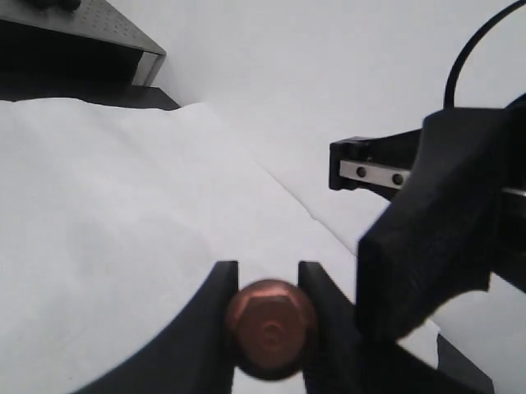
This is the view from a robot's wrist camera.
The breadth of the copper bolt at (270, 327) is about 19 mm.
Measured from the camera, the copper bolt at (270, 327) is 89 mm away.
